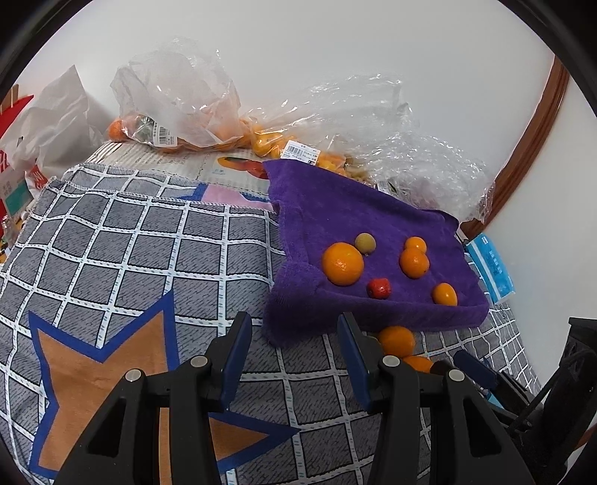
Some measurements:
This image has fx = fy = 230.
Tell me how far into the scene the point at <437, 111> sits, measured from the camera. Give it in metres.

0.359 metres

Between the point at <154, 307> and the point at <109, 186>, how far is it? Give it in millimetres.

156 millimetres

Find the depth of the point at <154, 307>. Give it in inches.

5.4 inches

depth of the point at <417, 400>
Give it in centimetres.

5.3 centimetres

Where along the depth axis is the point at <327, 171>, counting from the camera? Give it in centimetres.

30.0 centimetres

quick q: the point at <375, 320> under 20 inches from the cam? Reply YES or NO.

YES

